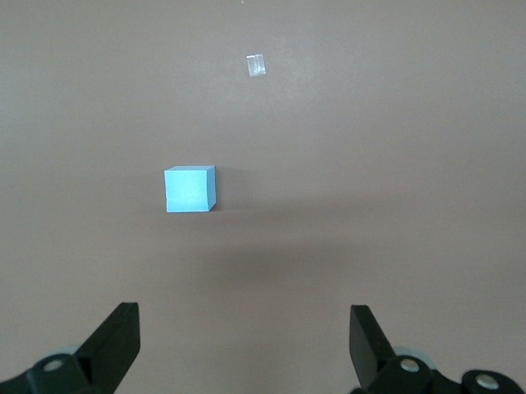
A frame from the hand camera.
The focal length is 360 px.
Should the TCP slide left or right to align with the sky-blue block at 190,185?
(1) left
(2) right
1
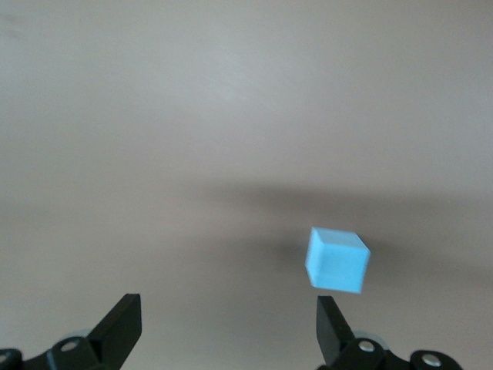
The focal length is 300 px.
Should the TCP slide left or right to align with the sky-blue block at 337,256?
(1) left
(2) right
2
